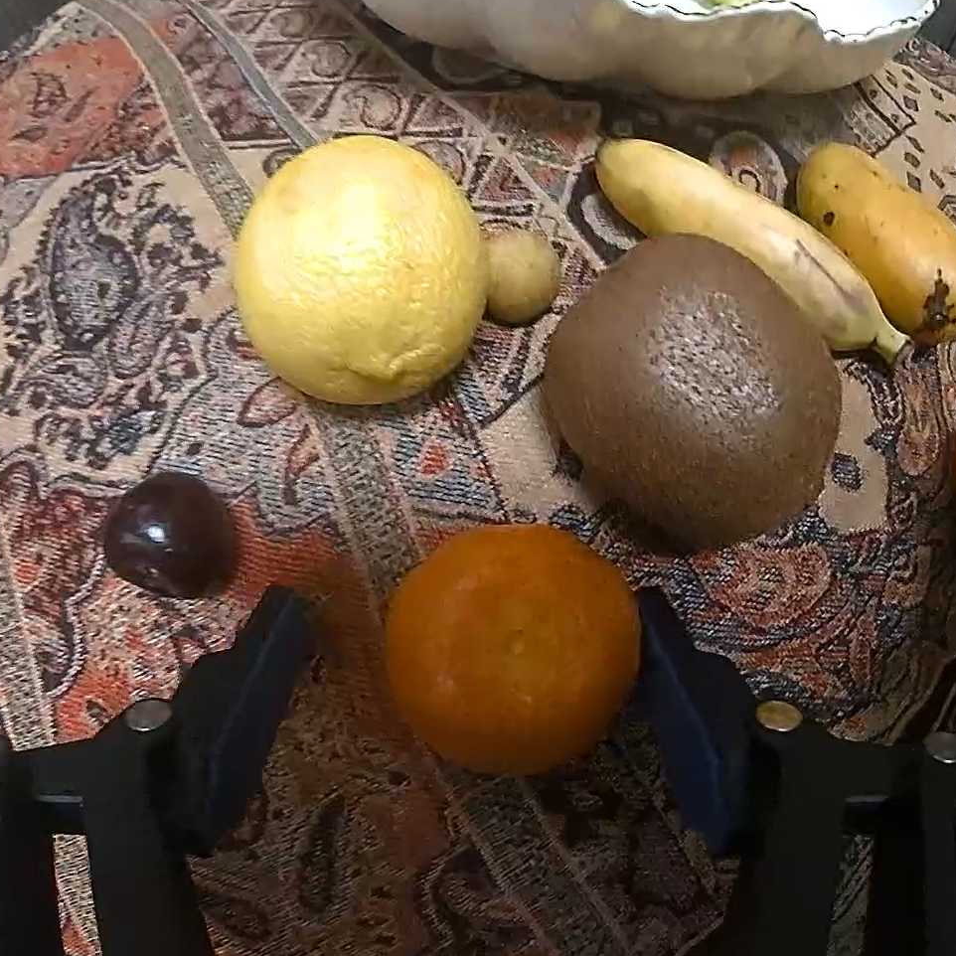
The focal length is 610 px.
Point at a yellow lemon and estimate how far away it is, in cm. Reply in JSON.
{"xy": [361, 255], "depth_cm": 10.4}
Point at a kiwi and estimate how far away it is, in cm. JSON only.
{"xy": [693, 390], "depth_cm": 9.9}
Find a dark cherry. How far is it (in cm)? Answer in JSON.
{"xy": [168, 534], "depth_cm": 11.0}
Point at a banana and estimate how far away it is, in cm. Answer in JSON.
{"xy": [659, 188], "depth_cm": 15.0}
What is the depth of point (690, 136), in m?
0.186
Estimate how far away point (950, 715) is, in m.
0.108
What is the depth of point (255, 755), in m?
0.080
